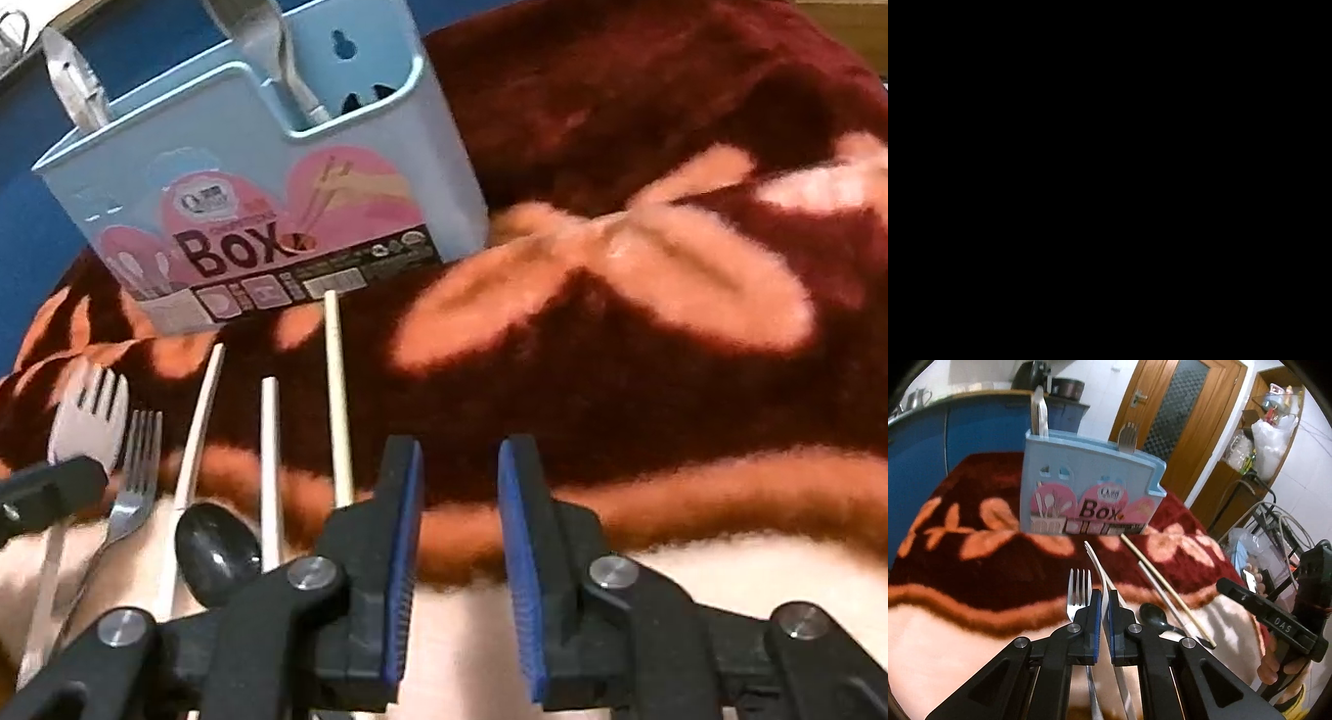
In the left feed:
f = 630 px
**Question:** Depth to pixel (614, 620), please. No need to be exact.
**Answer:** roughly 8 cm

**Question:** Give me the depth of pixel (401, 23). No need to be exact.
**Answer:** roughly 22 cm

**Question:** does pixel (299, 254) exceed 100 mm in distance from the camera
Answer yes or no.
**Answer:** yes

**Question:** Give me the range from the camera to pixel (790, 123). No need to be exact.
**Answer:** roughly 22 cm

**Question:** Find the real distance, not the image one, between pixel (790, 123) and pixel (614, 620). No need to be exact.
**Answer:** roughly 23 cm

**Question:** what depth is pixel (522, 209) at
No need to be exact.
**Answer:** roughly 28 cm

